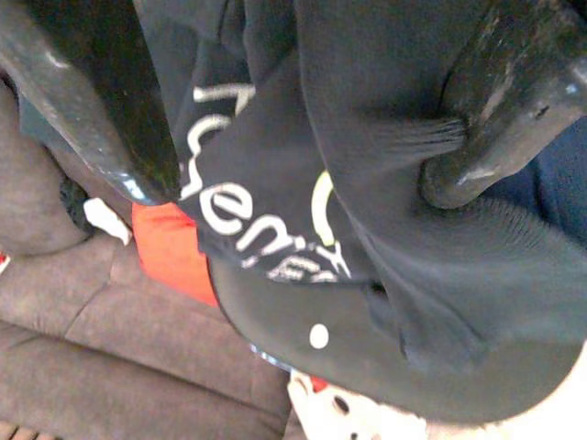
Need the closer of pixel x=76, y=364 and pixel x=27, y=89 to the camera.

Pixel x=27, y=89

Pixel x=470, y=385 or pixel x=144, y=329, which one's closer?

Pixel x=470, y=385

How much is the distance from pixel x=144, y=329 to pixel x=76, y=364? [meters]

0.169m

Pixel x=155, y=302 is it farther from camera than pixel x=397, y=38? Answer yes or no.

Yes

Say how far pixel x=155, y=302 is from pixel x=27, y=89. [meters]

0.880m

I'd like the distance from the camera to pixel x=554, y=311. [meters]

0.138m

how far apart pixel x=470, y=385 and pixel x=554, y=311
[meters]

0.220m

